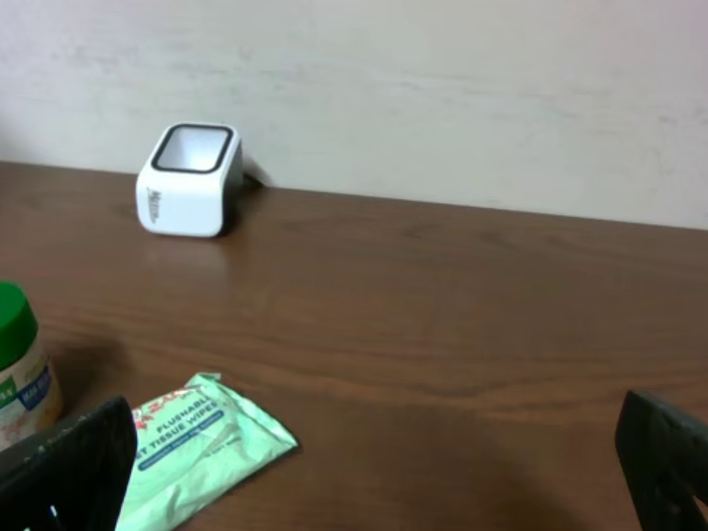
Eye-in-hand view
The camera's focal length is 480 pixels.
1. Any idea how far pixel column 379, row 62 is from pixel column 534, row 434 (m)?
0.418 m
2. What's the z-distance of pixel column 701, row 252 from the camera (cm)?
52.5 cm
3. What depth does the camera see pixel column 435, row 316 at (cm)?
40.2 cm
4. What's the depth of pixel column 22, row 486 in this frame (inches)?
2.6 in
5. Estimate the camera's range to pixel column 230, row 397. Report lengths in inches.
11.2 in
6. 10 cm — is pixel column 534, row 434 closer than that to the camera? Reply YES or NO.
NO
